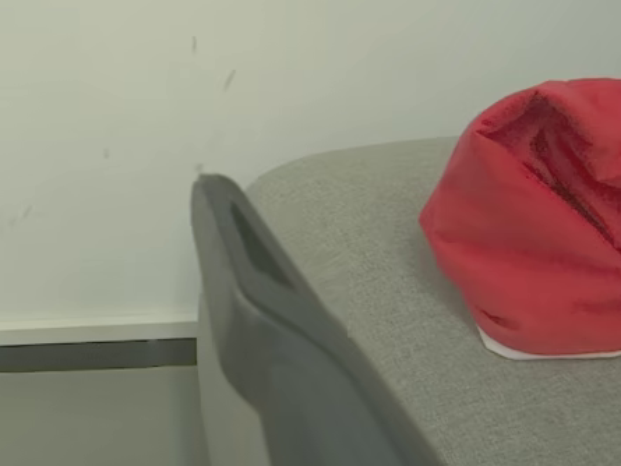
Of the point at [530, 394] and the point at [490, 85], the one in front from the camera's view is the point at [530, 394].
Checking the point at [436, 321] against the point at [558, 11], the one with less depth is the point at [436, 321].
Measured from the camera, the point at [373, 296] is 389 mm away.
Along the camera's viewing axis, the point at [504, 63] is 683 mm out.
